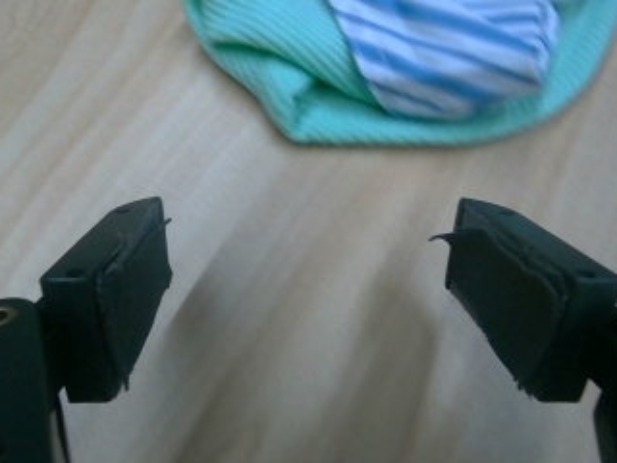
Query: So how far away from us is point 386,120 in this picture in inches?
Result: 5.2 inches
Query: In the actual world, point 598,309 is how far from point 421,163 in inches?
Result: 2.9 inches
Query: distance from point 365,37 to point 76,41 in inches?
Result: 4.0 inches
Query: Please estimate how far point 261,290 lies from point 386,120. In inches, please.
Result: 2.6 inches
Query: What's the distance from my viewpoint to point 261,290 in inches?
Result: 4.5 inches
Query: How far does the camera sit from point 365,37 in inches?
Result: 4.9 inches
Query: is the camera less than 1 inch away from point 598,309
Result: no
